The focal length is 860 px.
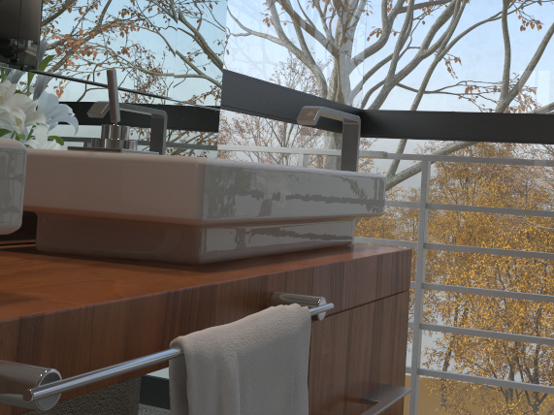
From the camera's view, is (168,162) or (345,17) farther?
(345,17)

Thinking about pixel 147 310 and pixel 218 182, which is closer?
pixel 147 310

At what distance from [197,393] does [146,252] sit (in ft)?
1.36

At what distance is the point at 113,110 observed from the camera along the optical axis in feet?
3.98

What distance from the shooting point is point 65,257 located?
1.23 meters

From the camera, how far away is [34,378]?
2.17 feet

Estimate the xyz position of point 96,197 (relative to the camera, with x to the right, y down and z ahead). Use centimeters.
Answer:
(-24, -1, 117)

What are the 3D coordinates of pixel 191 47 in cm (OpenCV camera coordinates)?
(-18, -34, 182)

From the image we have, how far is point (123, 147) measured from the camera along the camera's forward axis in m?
1.20

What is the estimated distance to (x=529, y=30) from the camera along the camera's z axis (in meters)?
4.74

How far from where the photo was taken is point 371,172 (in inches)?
209

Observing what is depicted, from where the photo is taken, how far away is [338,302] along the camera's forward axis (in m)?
1.40

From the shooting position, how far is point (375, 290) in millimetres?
1567

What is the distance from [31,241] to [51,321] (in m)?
0.69

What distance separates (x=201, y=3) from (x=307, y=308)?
962 mm

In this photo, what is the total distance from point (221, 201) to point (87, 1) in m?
0.53

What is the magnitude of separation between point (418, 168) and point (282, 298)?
1405 centimetres

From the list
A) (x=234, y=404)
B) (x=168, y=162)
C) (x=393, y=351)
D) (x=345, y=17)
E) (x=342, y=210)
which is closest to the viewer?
(x=234, y=404)

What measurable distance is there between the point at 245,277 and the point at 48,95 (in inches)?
21.5

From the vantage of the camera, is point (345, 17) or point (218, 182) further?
point (345, 17)

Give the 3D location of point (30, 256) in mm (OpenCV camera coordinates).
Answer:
(-338, 66, 1219)

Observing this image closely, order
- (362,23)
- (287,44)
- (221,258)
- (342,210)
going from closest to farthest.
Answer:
(221,258), (342,210), (362,23), (287,44)

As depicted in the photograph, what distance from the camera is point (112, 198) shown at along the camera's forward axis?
116 centimetres
